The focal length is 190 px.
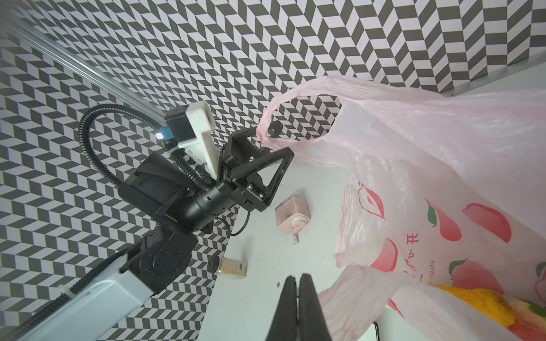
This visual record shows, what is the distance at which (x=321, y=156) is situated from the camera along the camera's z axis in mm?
252

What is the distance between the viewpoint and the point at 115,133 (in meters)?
0.601

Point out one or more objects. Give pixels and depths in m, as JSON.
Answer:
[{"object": "small beige box", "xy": [232, 267], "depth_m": 0.518}]

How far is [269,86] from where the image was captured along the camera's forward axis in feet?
1.510

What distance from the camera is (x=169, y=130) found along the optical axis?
21.9 centimetres

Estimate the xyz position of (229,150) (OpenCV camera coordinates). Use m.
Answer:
(-0.069, -0.027, 0.245)

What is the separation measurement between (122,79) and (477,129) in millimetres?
757

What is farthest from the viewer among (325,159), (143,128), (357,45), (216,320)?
(143,128)

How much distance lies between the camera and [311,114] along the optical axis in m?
0.503

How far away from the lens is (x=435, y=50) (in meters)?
0.328

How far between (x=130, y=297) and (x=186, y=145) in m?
0.181

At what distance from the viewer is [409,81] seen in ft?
1.247

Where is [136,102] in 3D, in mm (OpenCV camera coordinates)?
(-455, -206, 590)

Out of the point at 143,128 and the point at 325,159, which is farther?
the point at 143,128

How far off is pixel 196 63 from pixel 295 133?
0.304 metres

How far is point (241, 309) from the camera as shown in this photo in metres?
0.484

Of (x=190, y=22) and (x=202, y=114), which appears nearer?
(x=202, y=114)

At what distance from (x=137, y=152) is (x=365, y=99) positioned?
28.79 inches
